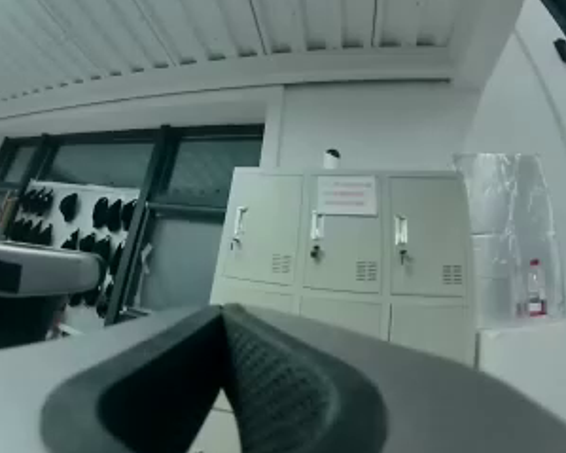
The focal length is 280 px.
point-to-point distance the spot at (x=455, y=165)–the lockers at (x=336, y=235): 0.6 meters
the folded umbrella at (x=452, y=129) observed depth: No folded umbrella visible
